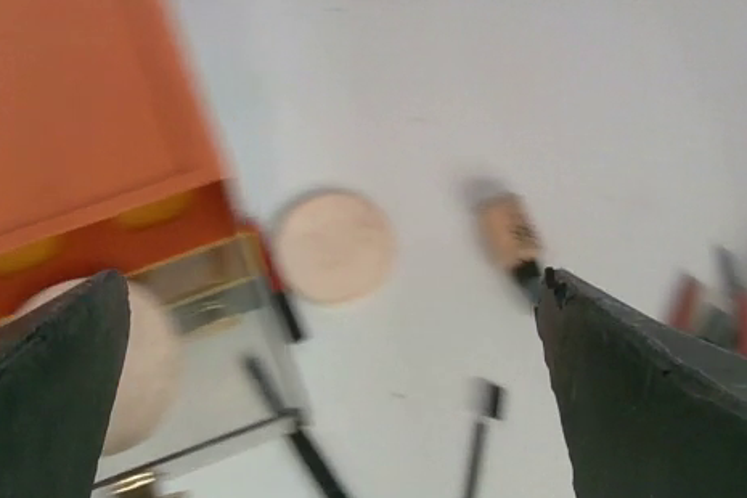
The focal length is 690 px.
Input: If the black brush at (489, 407) were moved to the right, would it end up farther from the gripper? True or false?
Output: true
Input: Is the straight-line distance from the robot's fingertips to the round compact at (333, 238) at most 70 centimetres? True or false?
Output: true
Input: Hey, in this wrist-cam shot, is the black brush at (489, 407) down or up from the round compact at (333, 238)?
Output: down
